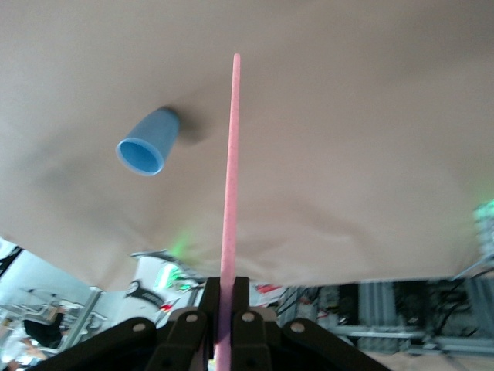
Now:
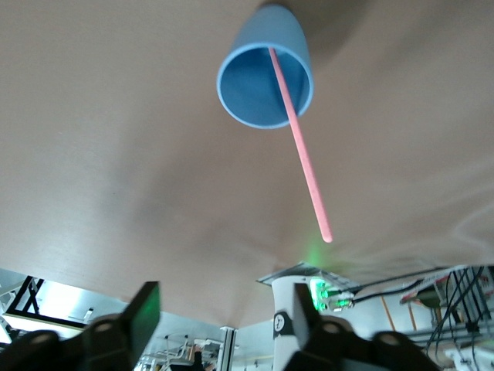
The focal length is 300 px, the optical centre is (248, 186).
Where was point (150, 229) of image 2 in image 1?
[56, 190]
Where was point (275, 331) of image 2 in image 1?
[128, 293]
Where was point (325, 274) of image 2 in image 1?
[181, 263]
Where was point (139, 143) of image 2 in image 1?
[69, 135]
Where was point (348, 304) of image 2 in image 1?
[188, 288]
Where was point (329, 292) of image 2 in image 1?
[178, 277]
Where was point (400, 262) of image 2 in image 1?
hidden
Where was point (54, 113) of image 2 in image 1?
[12, 94]
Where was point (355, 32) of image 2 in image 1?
[208, 137]
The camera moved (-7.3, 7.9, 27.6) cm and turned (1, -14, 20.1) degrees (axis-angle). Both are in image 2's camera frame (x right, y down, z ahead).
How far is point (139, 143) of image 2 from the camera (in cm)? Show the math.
In image 1: (69, 135)
Lens distortion: small
Without the rotation = (69, 135) rotated by (-1, 14, -20.1) degrees = (151, 191)
Parallax in y = 191 − 143 = 48 px
Pixels from centre = 191 − 186 = 5 px
Depth = (focal length × move down − pixels from centre × move ahead) ÷ parallax = (300 × 7.9 − 5 × 27.6) ÷ 48 = (2370 − 138) ÷ 48 = 2232 ÷ 48 = 46.5 cm
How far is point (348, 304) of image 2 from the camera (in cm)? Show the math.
In image 1: (188, 288)
Lens distortion: small
Without the rotation = (188, 288) rotated by (-1, 14, -20.1) degrees = (300, 295)
Parallax in x = 300 − 348 = -48 px
Pixels from centre = 300 − 248 = 52 px
Depth = (focal length × move right − pixels from centre × move ahead) ÷ parallax = (300 × (-7.3) − 52 × 27.6) ÷ (-48) = (-2190 − 1435.2) ÷ (-48) = -3625.2 ÷ (-48) = 75.5 cm
